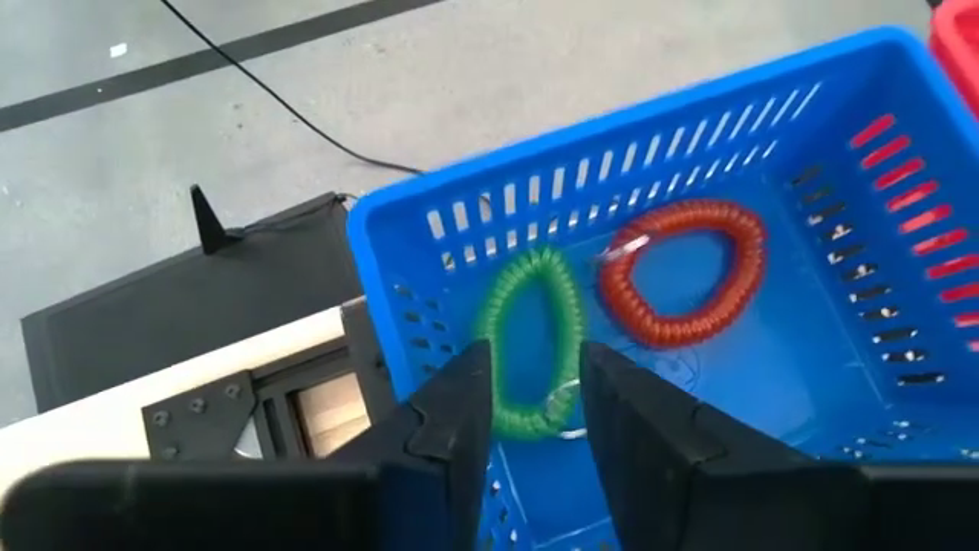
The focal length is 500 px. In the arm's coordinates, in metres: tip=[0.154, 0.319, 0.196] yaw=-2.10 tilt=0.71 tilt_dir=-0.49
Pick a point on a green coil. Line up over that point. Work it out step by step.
Green coil: pixel (536, 421)
Spot straight below the gripper: (532, 396)
Offset right in the image ≈ 0.001 m
Offset up in the image ≈ -0.008 m
Image right, in the arm's axes = (cos(yaw), sin(yaw)) = (cos(-2.10), sin(-2.10)) = (-0.505, -0.863)
Image up, in the arm's axes = (-sin(yaw), cos(yaw)) = (0.863, -0.505)
Move = offset right × image right + offset up × image up = 0.001 × (-0.505, -0.863) + (-0.008) × (0.863, -0.505) = (-0.007, 0.003) m
Goal = tip + move = (0.154, 0.319) + (-0.007, 0.003) = (0.147, 0.322) m
Distance to move = √((-0.007)² + 0.003²) = 0.008 m
Lined up before the move (within 0.02 m)? 0.008 < 0.02, so yes
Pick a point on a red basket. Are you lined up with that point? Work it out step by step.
Red basket: pixel (953, 39)
Spot straight below the gripper: (532, 396)
Offset right in the image ≈ 0.110 m
Offset up in the image ≈ 0.083 m
Image right, in the arm's axes = (cos(yaw), sin(yaw)) = (cos(-2.10), sin(-2.10)) = (-0.505, -0.863)
Image up, in the arm's axes = (-sin(yaw), cos(yaw)) = (0.863, -0.505)
Move = offset right × image right + offset up × image up = 0.110 × (-0.505, -0.863) + 0.083 × (0.863, -0.505) = (0.016, -0.137) m
Goal = tip + move = (0.154, 0.319) + (0.016, -0.137) = (0.170, 0.182) m
Distance to move = √(0.016² + (-0.137)²) = 0.138 m
Lined up (within 0.02 m)? 0.138 ≥ 0.02, so no
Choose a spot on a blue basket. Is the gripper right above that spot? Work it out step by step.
Blue basket: pixel (828, 138)
Spot straight below the gripper: (532, 396)
Offset right in the image ≈ 0.094 m
Offset up in the image ≈ 0.075 m
Image right, in the arm's axes = (cos(yaw), sin(yaw)) = (cos(-2.10), sin(-2.10)) = (-0.505, -0.863)
Image up, in the arm's axes = (-sin(yaw), cos(yaw)) = (0.863, -0.505)
Move = offset right × image right + offset up × image up = 0.094 × (-0.505, -0.863) + 0.075 × (0.863, -0.505) = (0.017, -0.119) m
Goal = tip + move = (0.154, 0.319) + (0.017, -0.119) = (0.171, 0.200) m
Distance to move = √(0.017² + (-0.119)²) = 0.120 m
Lined up (within 0.02 m)? 0.120 ≥ 0.02, so no
